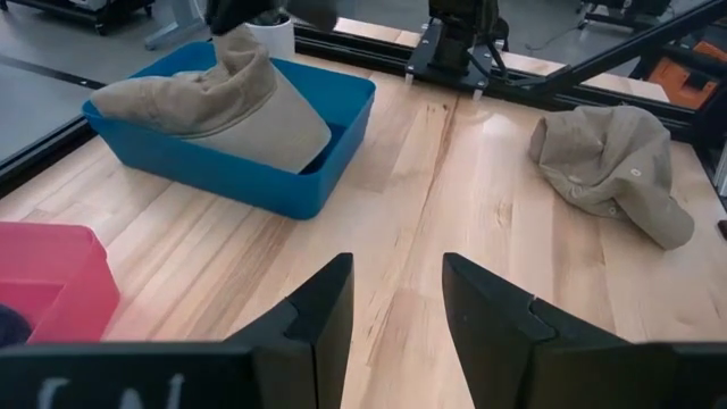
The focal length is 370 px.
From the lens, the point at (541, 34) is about 280.0cm away.
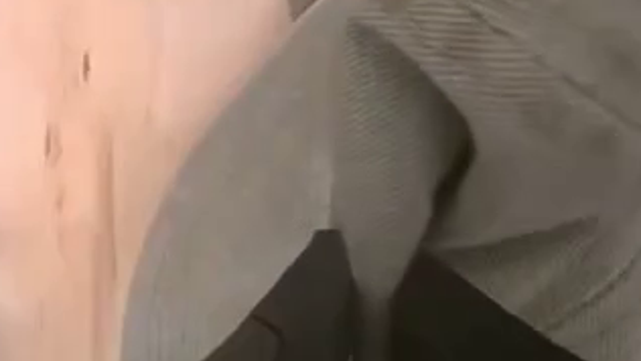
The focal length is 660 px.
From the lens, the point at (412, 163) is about 10.8cm away.
